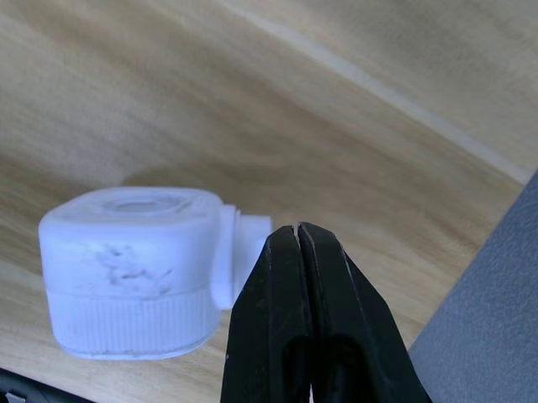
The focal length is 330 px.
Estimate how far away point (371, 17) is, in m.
0.123
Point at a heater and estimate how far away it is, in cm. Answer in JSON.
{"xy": [131, 268], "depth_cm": 8.3}
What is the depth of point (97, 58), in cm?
11.8
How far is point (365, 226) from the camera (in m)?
0.145
